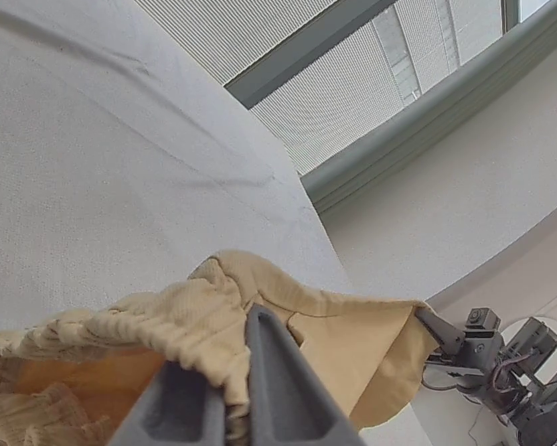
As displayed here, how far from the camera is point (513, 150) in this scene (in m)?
1.867

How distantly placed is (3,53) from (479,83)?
211.7cm

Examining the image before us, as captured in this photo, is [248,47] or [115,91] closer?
[115,91]

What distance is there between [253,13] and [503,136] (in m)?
1.655

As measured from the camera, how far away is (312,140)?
1.844 m

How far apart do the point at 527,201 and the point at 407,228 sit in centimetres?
71.8

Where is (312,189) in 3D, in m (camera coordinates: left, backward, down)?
(-0.190, -1.949, -0.180)

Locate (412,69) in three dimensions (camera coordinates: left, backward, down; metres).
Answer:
(-0.745, -1.707, -0.785)

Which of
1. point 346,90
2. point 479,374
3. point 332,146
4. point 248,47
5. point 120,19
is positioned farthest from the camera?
point 332,146

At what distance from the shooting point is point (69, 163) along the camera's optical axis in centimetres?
33.6

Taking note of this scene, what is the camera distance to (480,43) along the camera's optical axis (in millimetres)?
1788

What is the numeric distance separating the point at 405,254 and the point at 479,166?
2.198 ft

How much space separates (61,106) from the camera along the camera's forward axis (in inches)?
14.05

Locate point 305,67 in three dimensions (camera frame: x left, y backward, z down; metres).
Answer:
(-0.130, -1.384, -0.650)

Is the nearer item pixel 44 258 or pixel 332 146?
pixel 44 258

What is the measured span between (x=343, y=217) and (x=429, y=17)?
1.236m

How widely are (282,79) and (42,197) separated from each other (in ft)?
4.225

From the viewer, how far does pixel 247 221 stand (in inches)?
28.70

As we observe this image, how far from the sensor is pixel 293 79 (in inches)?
57.54

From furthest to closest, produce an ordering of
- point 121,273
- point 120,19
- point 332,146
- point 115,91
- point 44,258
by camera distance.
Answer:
point 332,146
point 120,19
point 115,91
point 121,273
point 44,258

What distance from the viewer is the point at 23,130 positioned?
0.288 metres

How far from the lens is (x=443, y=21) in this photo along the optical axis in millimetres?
1532

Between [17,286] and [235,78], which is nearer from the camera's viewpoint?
[17,286]
